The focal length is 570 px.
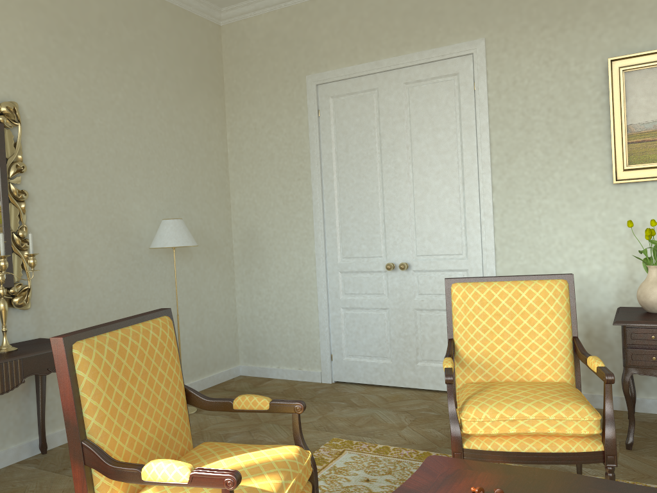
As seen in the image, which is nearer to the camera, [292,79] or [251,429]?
[251,429]

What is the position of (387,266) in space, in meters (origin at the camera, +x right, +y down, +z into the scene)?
(0.50, 0.17, 4.79)

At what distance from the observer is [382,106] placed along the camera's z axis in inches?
192

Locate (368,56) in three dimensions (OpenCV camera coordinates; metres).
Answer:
(0.35, -1.63, 4.90)

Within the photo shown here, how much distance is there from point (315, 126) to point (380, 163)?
722 mm

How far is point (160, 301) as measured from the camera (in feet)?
15.8

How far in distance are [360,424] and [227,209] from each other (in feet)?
8.51

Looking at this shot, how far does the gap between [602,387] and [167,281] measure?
11.6 feet

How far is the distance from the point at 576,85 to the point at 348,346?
9.25 feet

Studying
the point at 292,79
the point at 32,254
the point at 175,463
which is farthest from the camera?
the point at 292,79

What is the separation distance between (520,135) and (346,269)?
184cm

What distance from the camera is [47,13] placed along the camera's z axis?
3996 millimetres

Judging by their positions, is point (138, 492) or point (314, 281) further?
point (314, 281)

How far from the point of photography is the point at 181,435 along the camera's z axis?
2.23 meters

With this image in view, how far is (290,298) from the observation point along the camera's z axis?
17.7 feet

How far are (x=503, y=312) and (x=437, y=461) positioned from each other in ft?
3.64

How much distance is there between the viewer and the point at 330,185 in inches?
203

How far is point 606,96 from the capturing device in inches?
159

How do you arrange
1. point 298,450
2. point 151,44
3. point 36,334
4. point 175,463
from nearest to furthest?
1. point 175,463
2. point 298,450
3. point 36,334
4. point 151,44

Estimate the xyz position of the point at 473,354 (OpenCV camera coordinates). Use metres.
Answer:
(0.76, 0.57, 3.00)

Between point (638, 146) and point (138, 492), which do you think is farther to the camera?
point (638, 146)

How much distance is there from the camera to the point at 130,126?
4611 millimetres

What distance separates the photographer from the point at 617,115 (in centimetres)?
397
